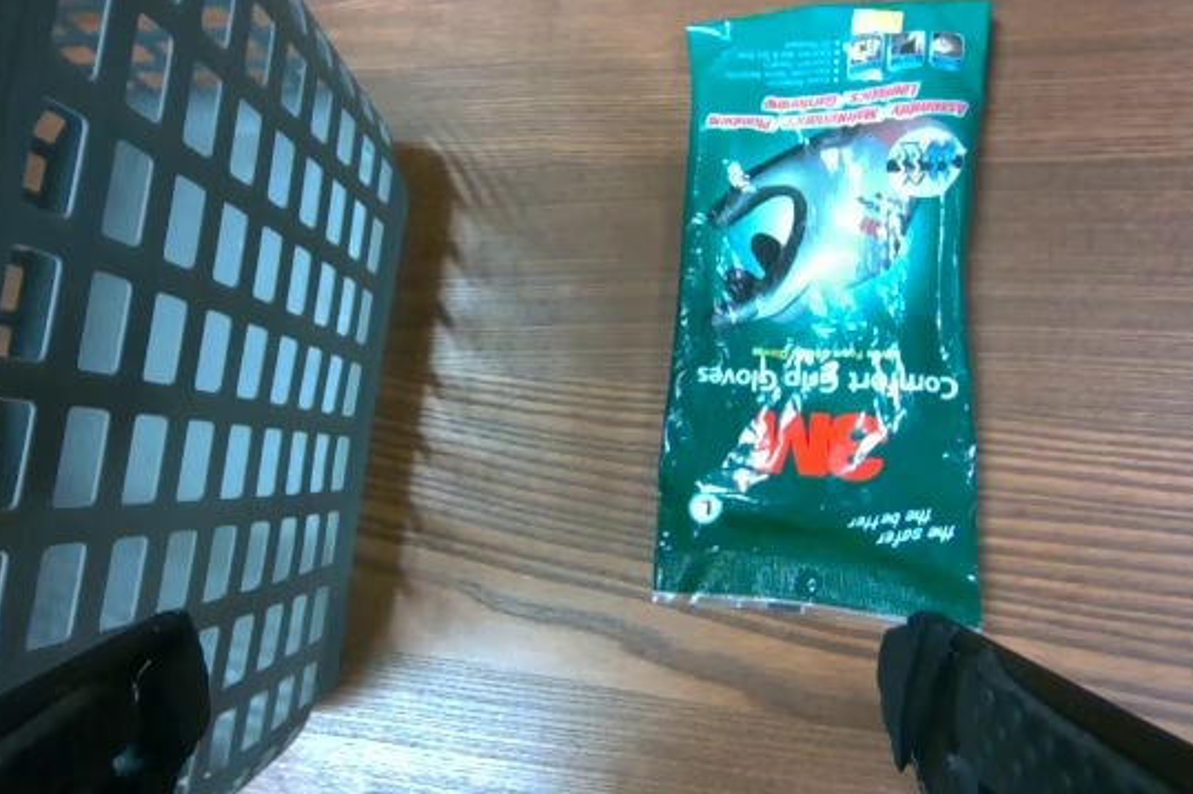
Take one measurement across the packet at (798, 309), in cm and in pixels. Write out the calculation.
True size ≈ 12.8 cm
Opposite edges: (679, 308), (962, 312)
Apparent size = sqrt((962 - 679)^2 + (312 - 308)^2) = 283 px
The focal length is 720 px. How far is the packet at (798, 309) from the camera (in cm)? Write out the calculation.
Depth = focal length * true size / apparent size = 720 * 12.8 / 283 = 32.6 cm
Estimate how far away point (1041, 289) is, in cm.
33.0
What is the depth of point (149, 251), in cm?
20.4
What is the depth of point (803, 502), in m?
0.331
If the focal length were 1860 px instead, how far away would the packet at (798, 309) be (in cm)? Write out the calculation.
Depth = focal length * true size / apparent size = 1860 * 12.8 / 283 = 84.1 cm
